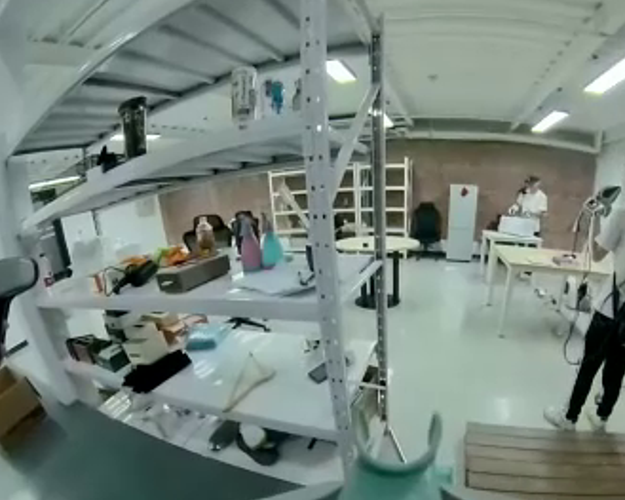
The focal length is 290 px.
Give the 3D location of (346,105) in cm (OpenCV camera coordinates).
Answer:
(48.9, -250.7, 504.1)

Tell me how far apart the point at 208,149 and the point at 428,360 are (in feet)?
6.973

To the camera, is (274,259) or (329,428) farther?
(274,259)

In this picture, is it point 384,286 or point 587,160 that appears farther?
point 587,160

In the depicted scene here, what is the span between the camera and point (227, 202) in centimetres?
657.9

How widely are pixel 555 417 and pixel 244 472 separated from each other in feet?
5.920

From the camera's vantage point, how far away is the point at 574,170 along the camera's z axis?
13.887 feet

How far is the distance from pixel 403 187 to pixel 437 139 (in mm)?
1126

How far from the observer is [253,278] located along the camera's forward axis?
923mm

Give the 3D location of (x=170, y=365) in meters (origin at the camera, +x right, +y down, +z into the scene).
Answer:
(-0.693, 0.496, 1.274)

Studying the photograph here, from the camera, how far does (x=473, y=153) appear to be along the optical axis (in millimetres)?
5034

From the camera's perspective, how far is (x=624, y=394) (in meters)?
1.134

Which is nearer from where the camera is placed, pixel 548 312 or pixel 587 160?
pixel 548 312

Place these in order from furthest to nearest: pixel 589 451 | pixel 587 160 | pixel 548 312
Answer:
pixel 587 160
pixel 548 312
pixel 589 451

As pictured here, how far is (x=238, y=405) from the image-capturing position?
0.947 meters

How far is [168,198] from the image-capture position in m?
7.217

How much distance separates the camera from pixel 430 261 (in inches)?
214.43

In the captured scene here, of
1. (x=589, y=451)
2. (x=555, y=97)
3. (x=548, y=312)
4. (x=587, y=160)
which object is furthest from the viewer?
(x=587, y=160)

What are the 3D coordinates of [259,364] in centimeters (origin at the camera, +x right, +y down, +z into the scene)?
(-24.9, 48.1, 121.3)

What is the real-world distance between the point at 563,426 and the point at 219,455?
2.013 metres

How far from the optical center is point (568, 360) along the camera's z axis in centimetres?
172.4

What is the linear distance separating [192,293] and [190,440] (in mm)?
994

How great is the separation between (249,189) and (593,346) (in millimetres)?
6285
